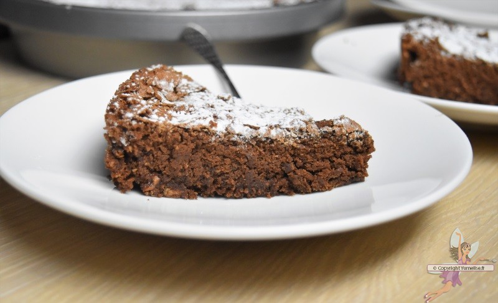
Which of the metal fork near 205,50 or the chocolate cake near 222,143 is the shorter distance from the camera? The chocolate cake.
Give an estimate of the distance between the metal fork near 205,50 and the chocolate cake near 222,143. About 12.1cm.
